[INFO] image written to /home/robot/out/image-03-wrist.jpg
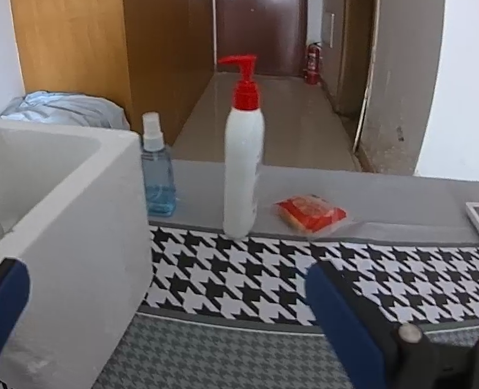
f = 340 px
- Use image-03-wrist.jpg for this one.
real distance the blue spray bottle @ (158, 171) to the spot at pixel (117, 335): 0.20 m
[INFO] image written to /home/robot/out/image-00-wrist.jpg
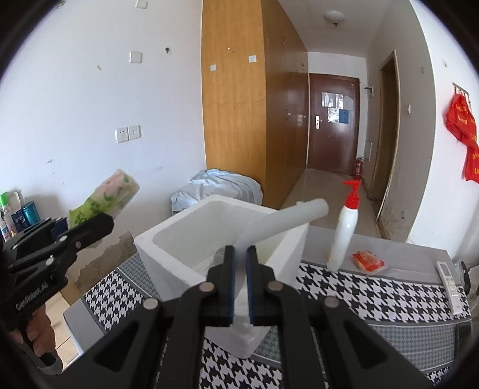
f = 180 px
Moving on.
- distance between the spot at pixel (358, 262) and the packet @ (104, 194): 0.46 m
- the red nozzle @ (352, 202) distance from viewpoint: 0.29 m
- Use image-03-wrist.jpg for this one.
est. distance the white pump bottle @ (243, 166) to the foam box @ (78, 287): 0.20 m
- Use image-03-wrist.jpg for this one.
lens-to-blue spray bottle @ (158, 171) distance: 0.39 m
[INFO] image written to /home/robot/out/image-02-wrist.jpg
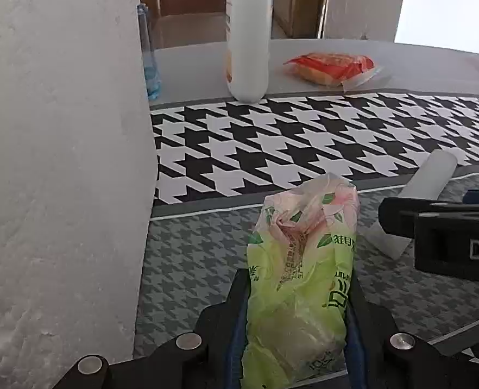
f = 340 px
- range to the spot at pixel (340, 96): 0.29 m
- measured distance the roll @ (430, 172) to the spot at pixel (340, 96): 0.13 m
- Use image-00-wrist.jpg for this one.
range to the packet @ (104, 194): 0.12 m
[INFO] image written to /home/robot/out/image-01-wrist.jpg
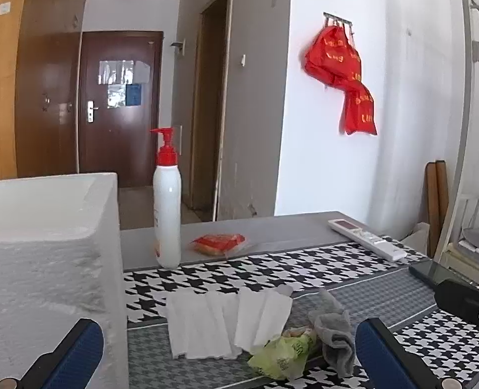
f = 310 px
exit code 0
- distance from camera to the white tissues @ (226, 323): 0.32 m
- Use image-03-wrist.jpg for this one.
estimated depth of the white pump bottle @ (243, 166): 0.34 m
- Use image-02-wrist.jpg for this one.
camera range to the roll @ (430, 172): 0.20 m
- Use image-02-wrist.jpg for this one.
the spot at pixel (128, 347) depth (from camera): 0.12 m
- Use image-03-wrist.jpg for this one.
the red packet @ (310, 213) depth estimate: 0.40 m
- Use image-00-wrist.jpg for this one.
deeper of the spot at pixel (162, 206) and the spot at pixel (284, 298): The spot at pixel (162, 206)
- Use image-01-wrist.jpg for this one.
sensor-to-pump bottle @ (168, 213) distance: 0.41 m
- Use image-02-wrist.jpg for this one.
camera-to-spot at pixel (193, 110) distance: 0.28 m
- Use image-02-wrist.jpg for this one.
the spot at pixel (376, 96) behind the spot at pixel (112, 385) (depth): 0.22 m
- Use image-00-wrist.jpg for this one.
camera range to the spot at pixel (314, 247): 0.42 m
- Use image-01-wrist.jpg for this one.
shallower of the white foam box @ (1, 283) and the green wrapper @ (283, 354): The white foam box
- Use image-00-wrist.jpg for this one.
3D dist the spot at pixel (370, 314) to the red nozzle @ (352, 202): 0.22 m
